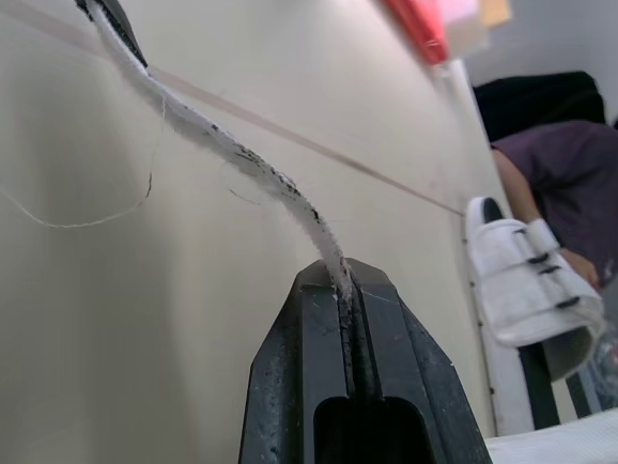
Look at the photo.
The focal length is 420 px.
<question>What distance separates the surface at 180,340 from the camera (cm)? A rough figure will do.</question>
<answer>About 10 centimeters from the camera.</answer>
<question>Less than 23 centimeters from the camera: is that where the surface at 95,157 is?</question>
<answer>yes</answer>
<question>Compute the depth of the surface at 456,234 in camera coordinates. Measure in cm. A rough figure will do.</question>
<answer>The surface at 456,234 sits about 36 centimeters away.</answer>
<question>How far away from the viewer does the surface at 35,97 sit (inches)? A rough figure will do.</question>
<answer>It's 4 inches away.</answer>
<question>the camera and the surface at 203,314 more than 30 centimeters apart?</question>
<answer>no</answer>
